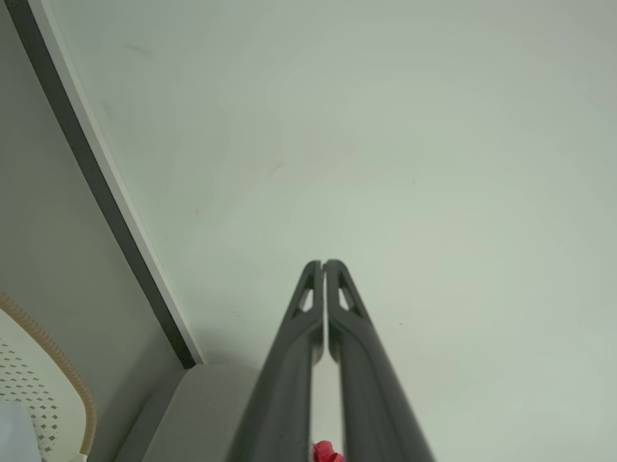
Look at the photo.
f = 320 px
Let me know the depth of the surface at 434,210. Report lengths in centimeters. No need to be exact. Approximately 59 centimeters.
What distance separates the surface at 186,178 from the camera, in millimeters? It's 599 millimeters away.
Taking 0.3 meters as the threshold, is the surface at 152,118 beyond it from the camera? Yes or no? Yes.
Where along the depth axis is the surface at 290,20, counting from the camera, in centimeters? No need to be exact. The surface at 290,20 sits about 46 centimeters away.
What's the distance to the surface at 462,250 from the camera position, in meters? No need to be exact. Estimated at 0.62 meters.
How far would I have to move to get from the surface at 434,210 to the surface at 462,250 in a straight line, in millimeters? Roughly 112 millimeters in a straight line.
